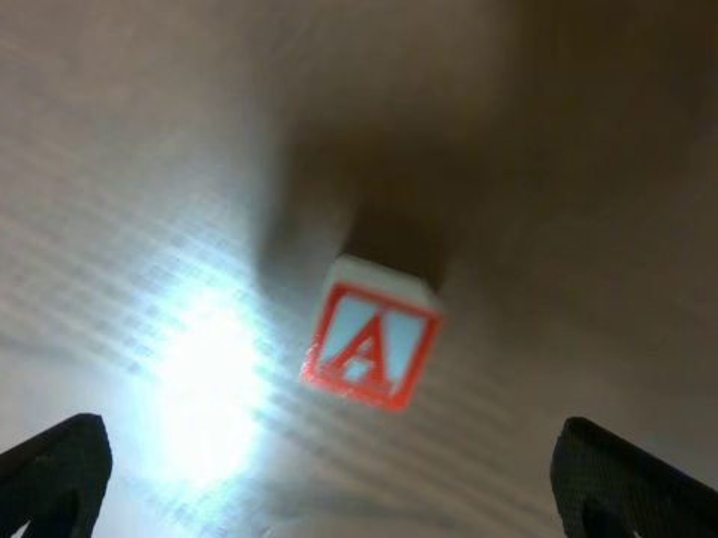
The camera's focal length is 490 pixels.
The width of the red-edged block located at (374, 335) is 2.9 centimeters.
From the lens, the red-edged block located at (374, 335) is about 12.4 centimeters away.
